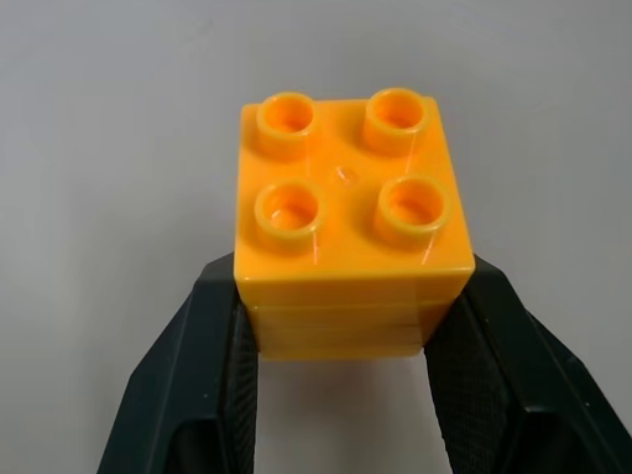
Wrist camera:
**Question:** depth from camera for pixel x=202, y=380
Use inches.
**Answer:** 2.3

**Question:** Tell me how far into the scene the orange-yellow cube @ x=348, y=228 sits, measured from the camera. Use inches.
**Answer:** 2.8

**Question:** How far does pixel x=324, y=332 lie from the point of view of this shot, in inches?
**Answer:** 3.2

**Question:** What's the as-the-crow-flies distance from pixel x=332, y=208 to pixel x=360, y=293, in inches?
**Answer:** 0.5

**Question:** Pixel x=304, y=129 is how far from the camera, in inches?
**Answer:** 2.9

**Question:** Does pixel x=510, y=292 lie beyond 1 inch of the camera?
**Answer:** Yes.

